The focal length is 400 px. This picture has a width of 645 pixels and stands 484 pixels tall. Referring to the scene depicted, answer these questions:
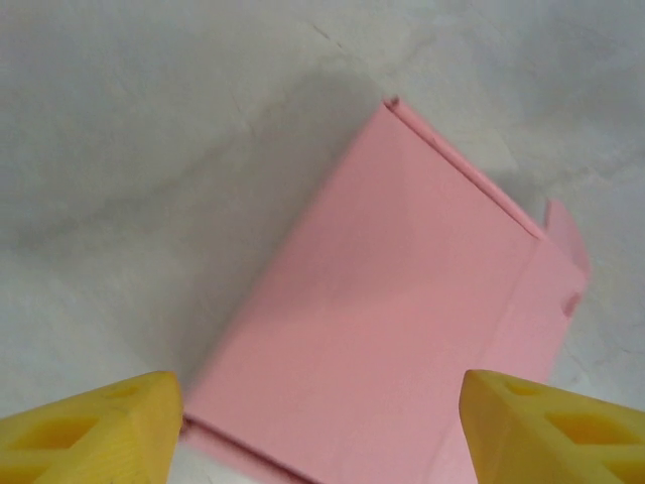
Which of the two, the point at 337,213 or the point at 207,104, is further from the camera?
the point at 207,104

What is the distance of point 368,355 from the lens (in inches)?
6.10

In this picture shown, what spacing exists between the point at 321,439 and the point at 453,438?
6.1 cm

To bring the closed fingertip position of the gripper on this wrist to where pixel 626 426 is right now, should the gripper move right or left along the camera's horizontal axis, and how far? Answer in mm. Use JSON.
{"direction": "right", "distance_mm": 50}

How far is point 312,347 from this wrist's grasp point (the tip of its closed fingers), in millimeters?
55

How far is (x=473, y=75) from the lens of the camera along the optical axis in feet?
0.773

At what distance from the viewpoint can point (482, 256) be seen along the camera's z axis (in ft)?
0.580

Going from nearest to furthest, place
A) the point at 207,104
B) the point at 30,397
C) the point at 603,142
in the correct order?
the point at 30,397, the point at 207,104, the point at 603,142

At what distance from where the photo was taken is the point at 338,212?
0.155 metres

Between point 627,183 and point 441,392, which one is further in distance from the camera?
point 627,183

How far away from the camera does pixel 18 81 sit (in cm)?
15.8

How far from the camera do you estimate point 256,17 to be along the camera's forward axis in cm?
19.3

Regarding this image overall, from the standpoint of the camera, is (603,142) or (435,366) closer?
(435,366)

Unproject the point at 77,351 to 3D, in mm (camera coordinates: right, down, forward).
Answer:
(-97, 44, 159)

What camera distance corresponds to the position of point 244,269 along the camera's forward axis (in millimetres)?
183

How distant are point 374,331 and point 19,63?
0.179 meters

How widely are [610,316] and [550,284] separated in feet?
0.363

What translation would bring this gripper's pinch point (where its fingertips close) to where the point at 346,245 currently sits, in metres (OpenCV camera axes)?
(0.011, -0.034, 0.062)

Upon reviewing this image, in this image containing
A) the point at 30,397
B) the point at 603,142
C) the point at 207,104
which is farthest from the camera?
the point at 603,142

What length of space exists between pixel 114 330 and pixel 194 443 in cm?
6.1

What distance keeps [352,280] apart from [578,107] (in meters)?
0.223

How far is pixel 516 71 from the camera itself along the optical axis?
247mm

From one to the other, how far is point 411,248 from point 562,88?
0.188m

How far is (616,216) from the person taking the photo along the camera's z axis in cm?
26.9

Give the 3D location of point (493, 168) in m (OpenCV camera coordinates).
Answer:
(0.106, -0.044, 0.235)

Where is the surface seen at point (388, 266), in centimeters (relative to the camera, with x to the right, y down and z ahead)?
(2.9, 0.9, 16.0)

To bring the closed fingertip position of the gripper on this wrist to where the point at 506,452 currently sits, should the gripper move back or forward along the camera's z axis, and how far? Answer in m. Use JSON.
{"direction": "back", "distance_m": 0.020}
